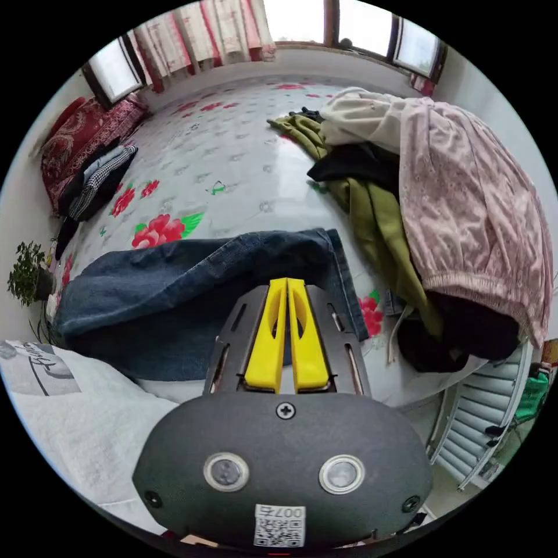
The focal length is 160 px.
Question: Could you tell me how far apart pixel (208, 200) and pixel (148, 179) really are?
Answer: 35.3 cm

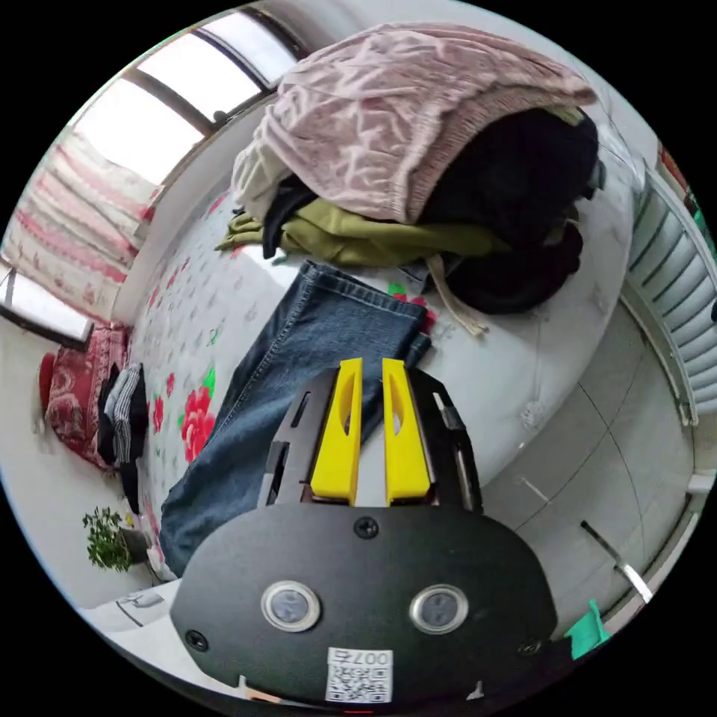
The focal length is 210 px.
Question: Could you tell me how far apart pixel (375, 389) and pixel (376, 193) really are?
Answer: 21.0 cm

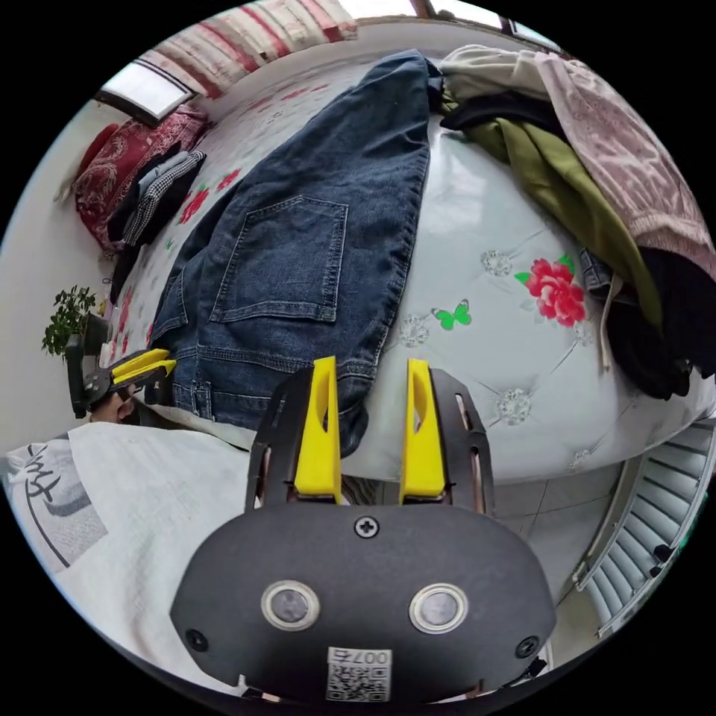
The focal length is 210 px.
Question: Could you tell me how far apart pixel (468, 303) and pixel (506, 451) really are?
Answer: 13.6 cm

